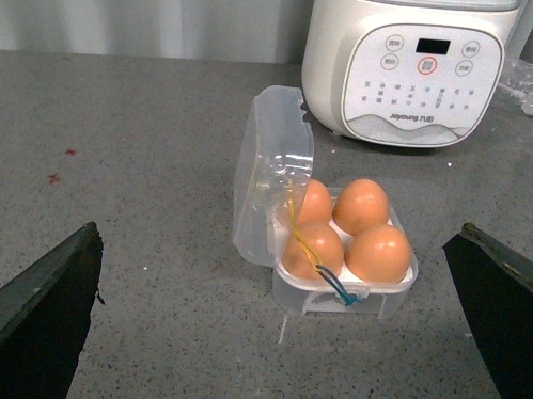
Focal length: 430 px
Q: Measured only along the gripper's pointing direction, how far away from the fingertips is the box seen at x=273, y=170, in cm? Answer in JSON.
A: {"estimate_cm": 11.4}
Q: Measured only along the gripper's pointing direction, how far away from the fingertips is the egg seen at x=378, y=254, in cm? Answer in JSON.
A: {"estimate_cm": 12.4}
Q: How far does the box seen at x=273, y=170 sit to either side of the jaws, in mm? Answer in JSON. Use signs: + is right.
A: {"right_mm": 11}
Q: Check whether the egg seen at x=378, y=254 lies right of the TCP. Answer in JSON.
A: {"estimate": true}
